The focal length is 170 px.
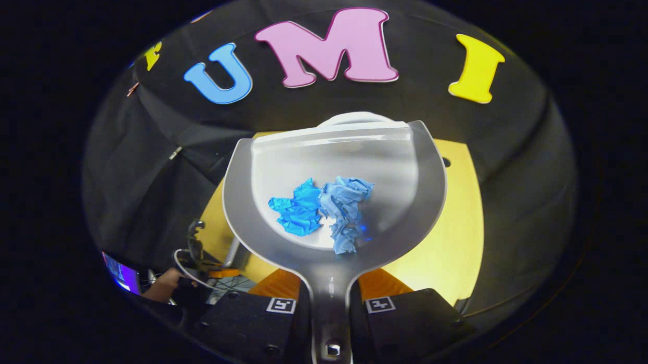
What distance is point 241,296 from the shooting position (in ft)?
0.202

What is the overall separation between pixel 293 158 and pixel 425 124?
0.566 metres

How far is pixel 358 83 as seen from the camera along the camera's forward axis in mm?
416

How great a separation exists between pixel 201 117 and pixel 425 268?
1249 millimetres

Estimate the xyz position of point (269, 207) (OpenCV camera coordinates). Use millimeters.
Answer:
(-58, 31, 167)

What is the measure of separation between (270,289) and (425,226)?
0.397ft

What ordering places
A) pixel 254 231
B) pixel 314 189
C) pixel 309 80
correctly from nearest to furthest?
pixel 254 231
pixel 314 189
pixel 309 80

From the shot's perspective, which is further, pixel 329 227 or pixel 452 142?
pixel 452 142

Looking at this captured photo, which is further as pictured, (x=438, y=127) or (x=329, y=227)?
(x=438, y=127)

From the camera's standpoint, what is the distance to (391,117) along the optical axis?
530mm

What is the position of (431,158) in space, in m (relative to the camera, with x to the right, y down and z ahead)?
(0.101, -0.025, 0.132)

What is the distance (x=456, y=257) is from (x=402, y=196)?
17.45 inches

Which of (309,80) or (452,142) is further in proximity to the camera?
(452,142)

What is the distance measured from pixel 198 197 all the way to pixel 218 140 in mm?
416

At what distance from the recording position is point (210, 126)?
0.778m

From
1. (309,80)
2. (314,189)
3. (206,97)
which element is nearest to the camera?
(314,189)

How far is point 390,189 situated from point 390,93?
44.1cm

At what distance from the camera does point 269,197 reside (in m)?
0.171

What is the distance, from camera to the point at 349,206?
0.156 m

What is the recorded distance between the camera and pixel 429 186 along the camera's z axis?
0.129 m

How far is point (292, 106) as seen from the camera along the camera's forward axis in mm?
584

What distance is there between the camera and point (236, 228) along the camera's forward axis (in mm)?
122

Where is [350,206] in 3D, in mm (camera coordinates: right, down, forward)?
(25, 27, 155)
